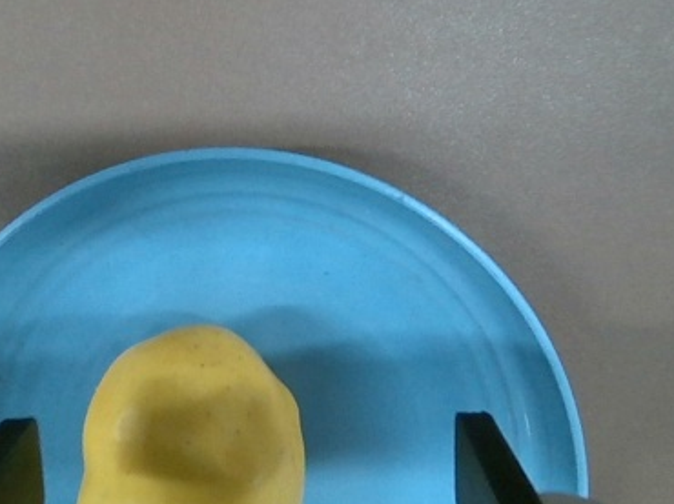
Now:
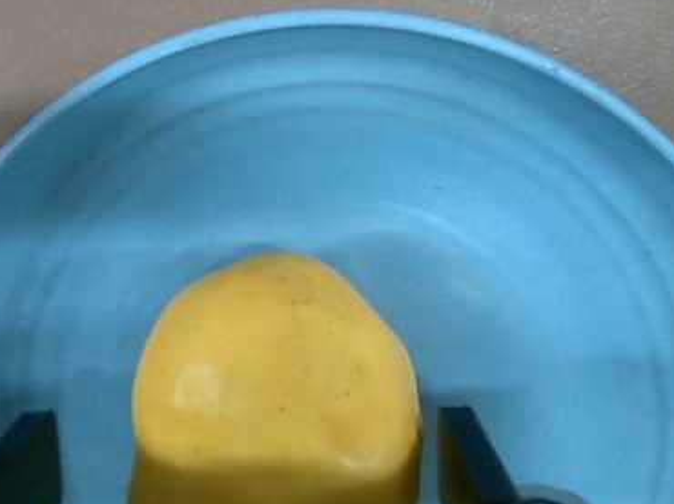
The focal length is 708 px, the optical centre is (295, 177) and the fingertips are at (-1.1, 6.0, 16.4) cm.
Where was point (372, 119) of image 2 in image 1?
[277, 220]
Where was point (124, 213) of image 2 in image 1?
[90, 277]
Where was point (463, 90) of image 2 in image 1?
[344, 203]
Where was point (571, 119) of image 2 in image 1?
[421, 229]
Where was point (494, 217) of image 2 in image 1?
[368, 295]
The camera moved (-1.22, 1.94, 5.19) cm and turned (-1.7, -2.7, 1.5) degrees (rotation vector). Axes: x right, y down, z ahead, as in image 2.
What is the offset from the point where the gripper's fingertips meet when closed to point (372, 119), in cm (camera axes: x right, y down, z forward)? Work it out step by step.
Same point in image 1: (277, 220)
Lens distortion: small
With the camera's turn undone = (277, 220) rotated by (1.7, 2.7, -1.5) degrees = (311, 199)
Disparity in y = 199 - 119 = 80 px
Pixels from centre = 199 - 177 = 22 px
Depth = (focal length × move down - pixels from centre × move ahead) / disparity = (708 × 1.94 - 22 × 5.19) / 80 = (1373.52 - 114.18) / 80 = 1259.34 / 80 = 15.7 cm
Right of the camera = (x - centre x) × depth / focal length = (372 - 295) × 15.7 / 708 = 1.7 cm
Down from the camera = (y - centre y) × depth / focal length = (119 - 177) × 15.7 / 708 = -1.3 cm
From the fingertips = (right, down, depth) - fingertips = (1.7, -1.3, 15.7) - (-1.1, 6.0, 16.4) = (2.8, -7.3, -0.7) cm
Between the fingers? no
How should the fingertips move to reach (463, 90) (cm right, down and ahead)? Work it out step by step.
Same point in image 1: (344, 203)
Lens distortion: small
With the camera's turn undone = (344, 203) rotated by (1.7, 2.7, -1.5) degrees = (378, 180)
Disparity in y = 180 - 90 = 90 px
Pixels from centre = 180 - 177 = 3 px
Depth = (focal length × move down - pixels from centre × move ahead) / disparity = (708 × 1.94 - 3 × 5.19) / 90 = (1373.52 - 15.57) / 90 = 1357.95 / 90 = 15.1 cm
Right of the camera = (x - centre x) × depth / focal length = (463 - 295) × 15.1 / 708 = 3.6 cm
Down from the camera = (y - centre y) × depth / focal length = (90 - 177) × 15.1 / 708 = -1.9 cm
From the fingertips = (right, down, depth) - fingertips = (3.6, -1.9, 15.1) - (-1.1, 6.0, 16.4) = (4.7, -7.9, -1.3) cm
Between the fingers? no
